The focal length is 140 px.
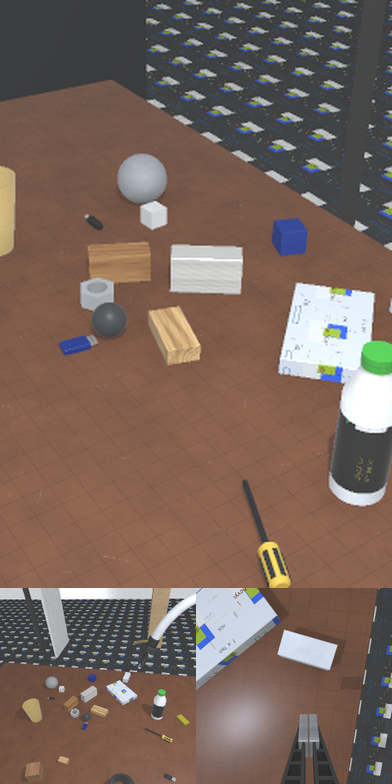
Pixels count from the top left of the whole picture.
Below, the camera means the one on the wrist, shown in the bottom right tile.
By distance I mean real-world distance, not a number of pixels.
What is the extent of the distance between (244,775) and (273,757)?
0.052 m

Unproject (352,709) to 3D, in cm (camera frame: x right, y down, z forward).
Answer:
(7.9, 3.1, 19.0)

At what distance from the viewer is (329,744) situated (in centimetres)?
19.7

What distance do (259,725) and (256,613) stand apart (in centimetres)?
14.6

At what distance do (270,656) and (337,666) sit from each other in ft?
0.299

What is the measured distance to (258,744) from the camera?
0.210 m

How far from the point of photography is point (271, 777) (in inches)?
8.32

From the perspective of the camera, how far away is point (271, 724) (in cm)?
20.6

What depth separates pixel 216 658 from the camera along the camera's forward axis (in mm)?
186

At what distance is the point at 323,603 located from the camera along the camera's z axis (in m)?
0.185

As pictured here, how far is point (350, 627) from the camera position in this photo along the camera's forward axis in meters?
0.183

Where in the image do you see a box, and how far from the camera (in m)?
(307, 650), 0.166 m

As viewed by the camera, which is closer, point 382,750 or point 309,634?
point 309,634

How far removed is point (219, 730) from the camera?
0.710 feet

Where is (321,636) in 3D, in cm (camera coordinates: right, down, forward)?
(3.7, -6.5, 18.8)
